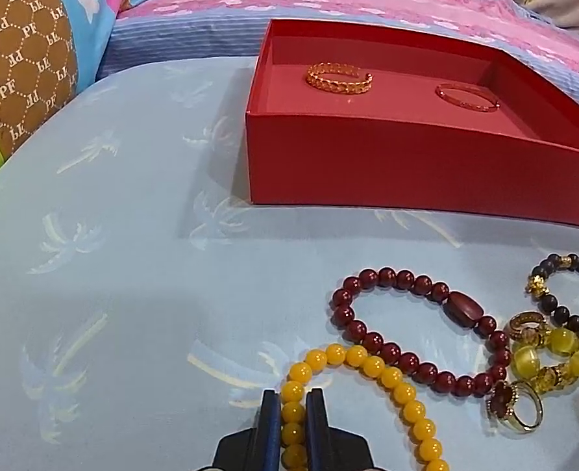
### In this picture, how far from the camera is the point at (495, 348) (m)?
approx. 0.136 m

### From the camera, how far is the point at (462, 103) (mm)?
approx. 319 mm

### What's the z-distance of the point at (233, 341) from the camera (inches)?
approx. 5.5 in

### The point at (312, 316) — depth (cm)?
approx. 15.0 cm

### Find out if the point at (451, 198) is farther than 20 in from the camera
no

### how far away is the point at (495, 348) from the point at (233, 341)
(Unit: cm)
approx. 10.1 cm

